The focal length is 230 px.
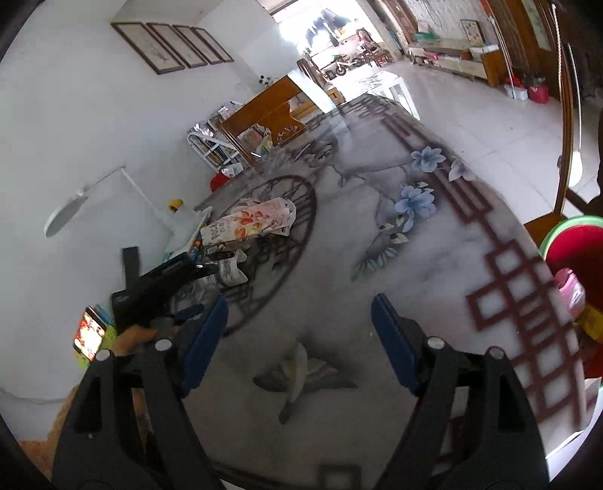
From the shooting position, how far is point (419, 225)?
241 millimetres

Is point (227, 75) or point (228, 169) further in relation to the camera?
point (227, 75)

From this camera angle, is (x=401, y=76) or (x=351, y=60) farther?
(x=351, y=60)

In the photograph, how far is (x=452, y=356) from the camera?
0.199 feet

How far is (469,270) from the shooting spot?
17.3cm

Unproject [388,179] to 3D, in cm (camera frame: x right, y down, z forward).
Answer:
(13.2, -8.5, 32.1)

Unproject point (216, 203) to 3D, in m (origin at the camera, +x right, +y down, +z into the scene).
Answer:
(-0.294, -0.116, 0.781)

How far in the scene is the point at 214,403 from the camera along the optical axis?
0.244 metres

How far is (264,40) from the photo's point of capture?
2561mm

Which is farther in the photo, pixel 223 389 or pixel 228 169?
pixel 228 169

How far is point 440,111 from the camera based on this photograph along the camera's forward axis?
62.60 inches

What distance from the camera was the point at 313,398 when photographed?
18.7cm

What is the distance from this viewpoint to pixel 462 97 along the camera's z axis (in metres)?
1.515

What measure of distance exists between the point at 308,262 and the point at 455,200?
8.24 inches

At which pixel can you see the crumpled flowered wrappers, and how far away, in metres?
(253,219), 0.384 metres

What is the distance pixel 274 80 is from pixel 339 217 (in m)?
3.694

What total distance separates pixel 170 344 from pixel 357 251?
0.790 feet

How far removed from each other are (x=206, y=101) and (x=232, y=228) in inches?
64.99
